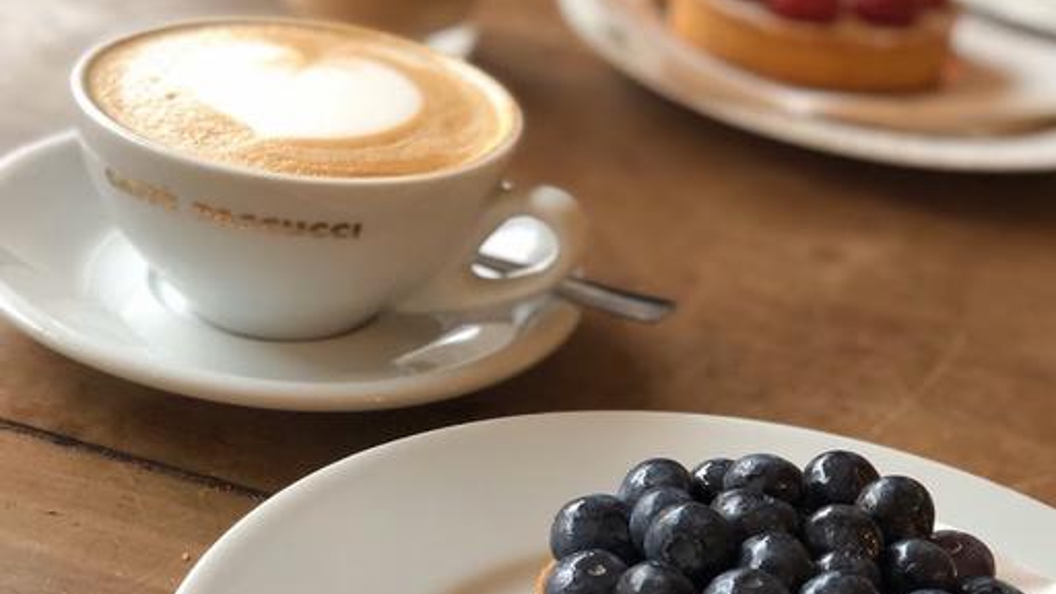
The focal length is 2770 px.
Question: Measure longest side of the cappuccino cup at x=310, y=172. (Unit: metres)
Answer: around 0.113 metres

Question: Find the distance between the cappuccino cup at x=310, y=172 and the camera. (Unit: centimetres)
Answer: around 59.4 centimetres

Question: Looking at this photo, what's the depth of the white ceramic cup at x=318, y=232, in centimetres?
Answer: around 59.0 centimetres

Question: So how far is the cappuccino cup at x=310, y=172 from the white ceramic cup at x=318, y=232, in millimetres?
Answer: around 14 millimetres

